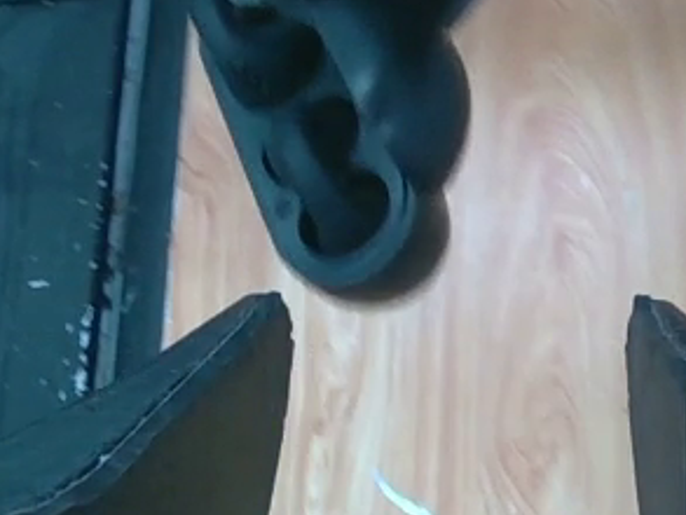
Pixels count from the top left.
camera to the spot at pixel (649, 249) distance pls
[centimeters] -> 36.9 centimeters
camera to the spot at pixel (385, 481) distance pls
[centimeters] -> 39.5 centimeters
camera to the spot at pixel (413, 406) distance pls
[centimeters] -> 39.6 centimeters
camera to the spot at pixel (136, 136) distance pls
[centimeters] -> 47.5 centimeters
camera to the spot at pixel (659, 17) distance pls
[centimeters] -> 38.3 centimeters
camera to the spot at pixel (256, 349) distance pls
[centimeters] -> 12.9 centimeters
